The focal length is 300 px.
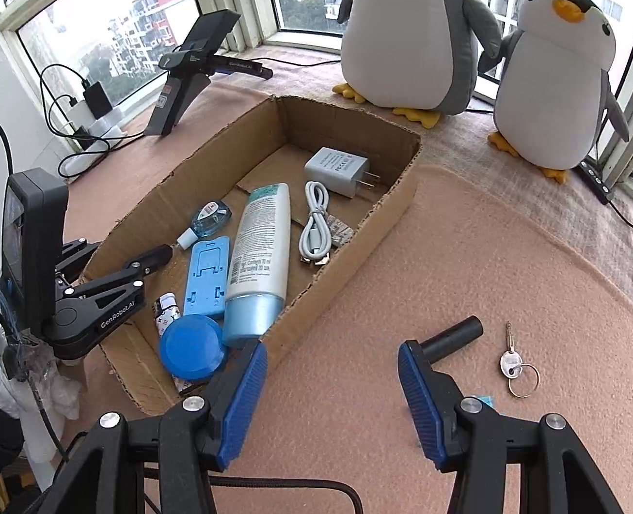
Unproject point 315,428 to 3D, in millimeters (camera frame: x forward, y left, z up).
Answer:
(174, 2, -112)

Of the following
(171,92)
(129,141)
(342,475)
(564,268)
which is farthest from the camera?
(129,141)

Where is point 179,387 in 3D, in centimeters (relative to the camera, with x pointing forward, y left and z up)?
(18.2, 9.8, -9.1)

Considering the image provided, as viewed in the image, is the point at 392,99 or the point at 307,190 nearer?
the point at 307,190

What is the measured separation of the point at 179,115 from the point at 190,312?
0.339 meters

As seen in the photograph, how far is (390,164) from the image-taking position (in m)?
0.244

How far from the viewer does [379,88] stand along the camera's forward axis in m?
0.312

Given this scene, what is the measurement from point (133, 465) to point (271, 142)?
30.2cm

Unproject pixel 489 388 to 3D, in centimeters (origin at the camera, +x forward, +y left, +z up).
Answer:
(16.7, -11.8, -9.0)

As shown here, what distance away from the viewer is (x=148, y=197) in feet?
0.738

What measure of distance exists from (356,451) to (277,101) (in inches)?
12.20

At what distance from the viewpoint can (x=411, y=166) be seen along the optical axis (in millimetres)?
186

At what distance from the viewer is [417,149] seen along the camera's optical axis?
206mm

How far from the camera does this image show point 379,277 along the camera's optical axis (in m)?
0.223

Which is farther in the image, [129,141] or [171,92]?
[129,141]

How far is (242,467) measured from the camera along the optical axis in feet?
0.541

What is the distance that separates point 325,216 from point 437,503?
0.228m

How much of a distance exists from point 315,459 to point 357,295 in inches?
4.80

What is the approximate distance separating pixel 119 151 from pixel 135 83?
0.671 feet

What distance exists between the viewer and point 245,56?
51.7cm

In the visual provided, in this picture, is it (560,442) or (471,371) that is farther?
(471,371)

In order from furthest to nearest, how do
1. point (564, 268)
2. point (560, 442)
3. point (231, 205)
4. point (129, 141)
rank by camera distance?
point (129, 141) → point (231, 205) → point (564, 268) → point (560, 442)

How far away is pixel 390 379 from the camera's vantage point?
0.603 feet
